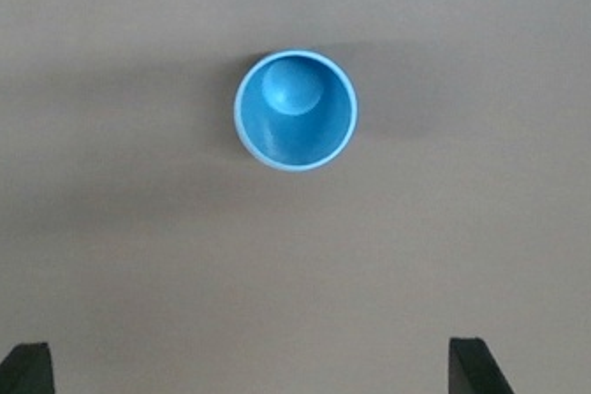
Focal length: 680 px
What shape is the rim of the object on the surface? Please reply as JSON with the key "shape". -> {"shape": "circle"}
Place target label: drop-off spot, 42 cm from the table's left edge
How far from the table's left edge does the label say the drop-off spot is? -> 42 cm
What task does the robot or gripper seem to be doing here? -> It seems to be getting ready to pick up the item on the surface below it.
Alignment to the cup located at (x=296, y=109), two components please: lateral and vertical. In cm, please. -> right: 1.4 and up: 1.2
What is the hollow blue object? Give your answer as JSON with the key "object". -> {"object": "cup"}
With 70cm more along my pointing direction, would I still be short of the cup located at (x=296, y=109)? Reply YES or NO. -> NO
